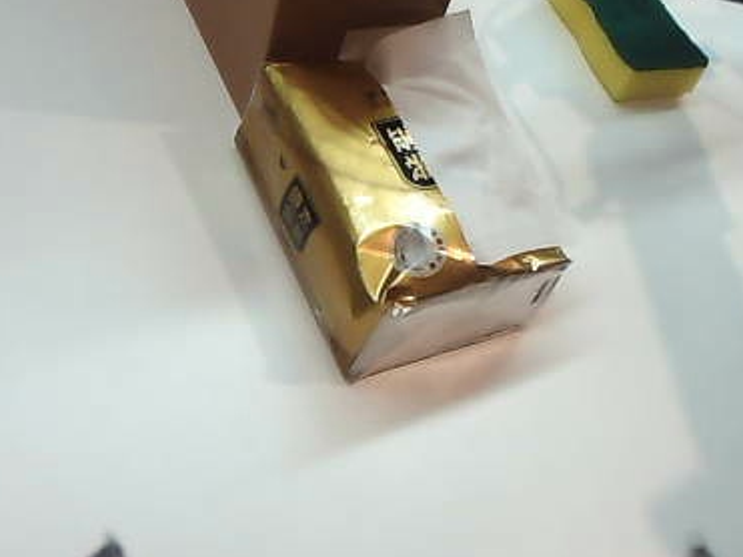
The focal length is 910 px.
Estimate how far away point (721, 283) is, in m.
0.52
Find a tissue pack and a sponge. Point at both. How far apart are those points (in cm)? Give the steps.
Tissue pack: at (391, 277), depth: about 36.0 cm
Sponge: at (637, 51), depth: about 57.9 cm
Offset in the image plane: about 18.5 cm
Depth offset = 57.9 - 36.0 = 21.9 cm
Straight-line distance = sqrt(offset in the image plane^2 + depth offset^2) = sqrt(18.5^2 + 21.9^2) = 28.7 cm
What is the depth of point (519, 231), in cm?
40.2
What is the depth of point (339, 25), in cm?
41.5
